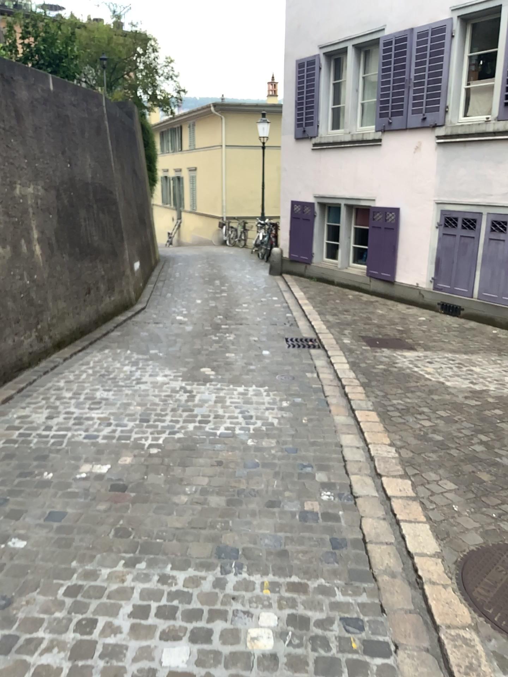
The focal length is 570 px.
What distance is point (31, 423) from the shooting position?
3809 mm

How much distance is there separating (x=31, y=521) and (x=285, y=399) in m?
2.25

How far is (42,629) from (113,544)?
528mm

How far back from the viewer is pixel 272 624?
208 centimetres

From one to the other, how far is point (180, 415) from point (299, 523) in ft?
5.08

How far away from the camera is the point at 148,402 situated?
14.1 feet

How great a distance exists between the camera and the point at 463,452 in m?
3.56

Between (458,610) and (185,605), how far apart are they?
1026mm

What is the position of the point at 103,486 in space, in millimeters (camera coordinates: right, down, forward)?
(-790, 821, 3000)

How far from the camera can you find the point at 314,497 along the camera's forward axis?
9.86ft

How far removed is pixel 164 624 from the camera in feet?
6.74

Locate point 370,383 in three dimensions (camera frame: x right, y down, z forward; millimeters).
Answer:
(993, 443, 4809)

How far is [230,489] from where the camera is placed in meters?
3.05

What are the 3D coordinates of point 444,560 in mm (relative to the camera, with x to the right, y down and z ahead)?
(822, 986, 2441)

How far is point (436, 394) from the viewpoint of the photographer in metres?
4.64

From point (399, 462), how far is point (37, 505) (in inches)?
79.0

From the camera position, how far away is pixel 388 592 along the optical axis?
2279mm

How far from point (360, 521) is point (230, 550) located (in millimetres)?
685
